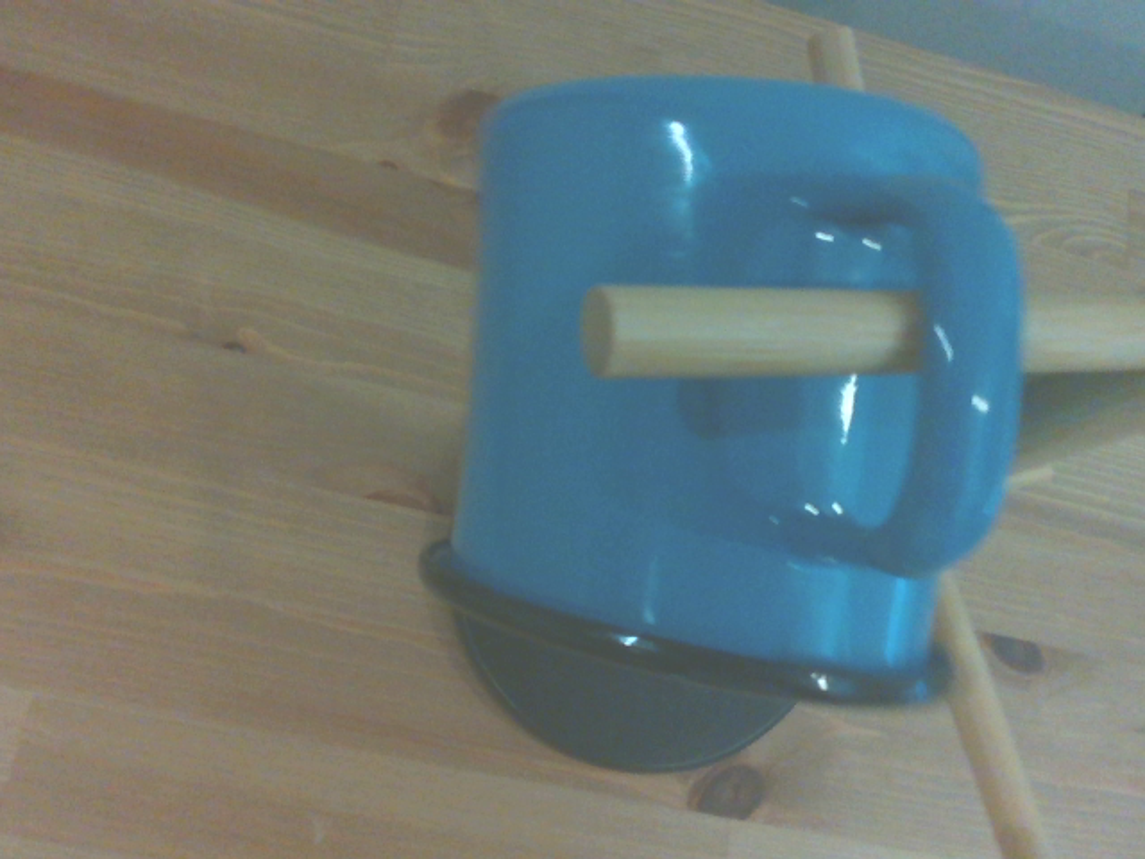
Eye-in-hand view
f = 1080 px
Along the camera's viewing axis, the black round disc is 40.7 cm out.
